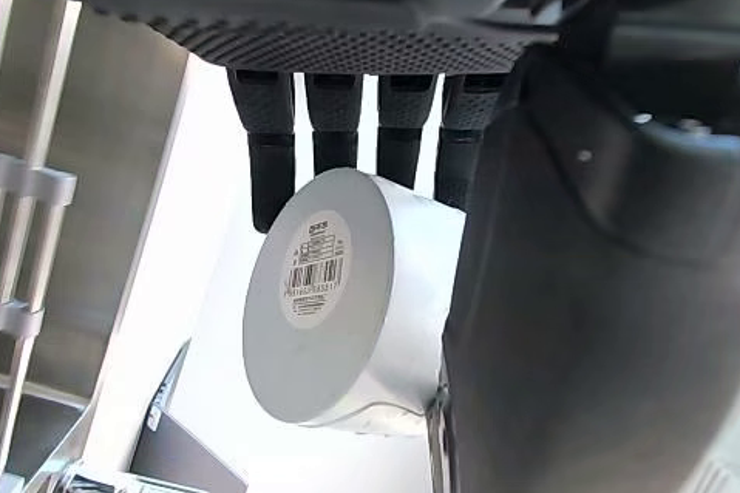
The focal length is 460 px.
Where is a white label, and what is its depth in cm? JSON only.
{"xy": [319, 257], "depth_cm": 12.5}
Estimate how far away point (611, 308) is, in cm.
5.0
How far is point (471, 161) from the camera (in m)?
0.16
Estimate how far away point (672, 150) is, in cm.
4.3
